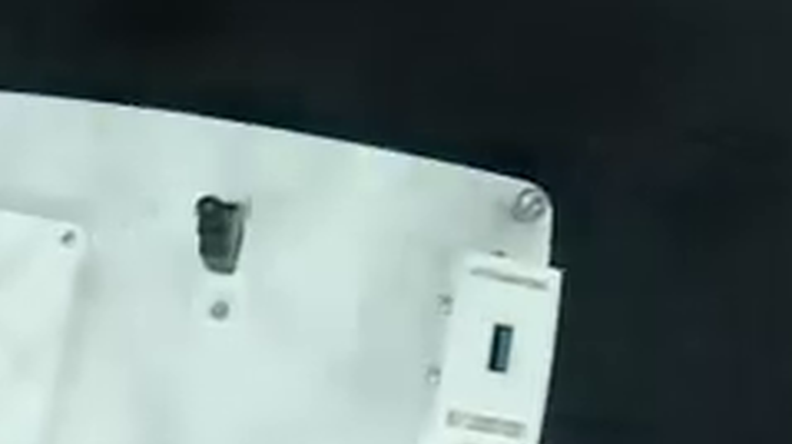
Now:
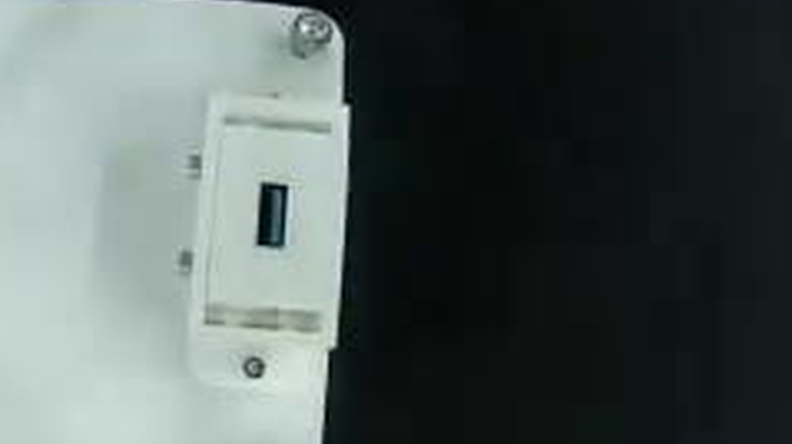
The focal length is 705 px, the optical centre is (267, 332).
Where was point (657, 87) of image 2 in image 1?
[783, 260]
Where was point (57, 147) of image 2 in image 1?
[329, 271]
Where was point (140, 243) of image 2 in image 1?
[387, 354]
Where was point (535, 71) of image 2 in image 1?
[690, 243]
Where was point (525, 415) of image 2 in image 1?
out of view
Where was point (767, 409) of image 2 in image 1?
out of view
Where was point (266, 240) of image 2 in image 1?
[494, 366]
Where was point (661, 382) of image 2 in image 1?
out of view
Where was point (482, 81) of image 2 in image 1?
[649, 250]
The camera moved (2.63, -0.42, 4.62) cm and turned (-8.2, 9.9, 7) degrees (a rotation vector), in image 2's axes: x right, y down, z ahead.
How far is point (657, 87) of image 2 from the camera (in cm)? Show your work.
In image 1: (783, 260)
Lens distortion: too large to triangulate
Depth: about 17.0 cm
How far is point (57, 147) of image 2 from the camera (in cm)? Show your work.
In image 1: (329, 271)
Lens distortion: too large to triangulate
Depth: about 14.8 cm
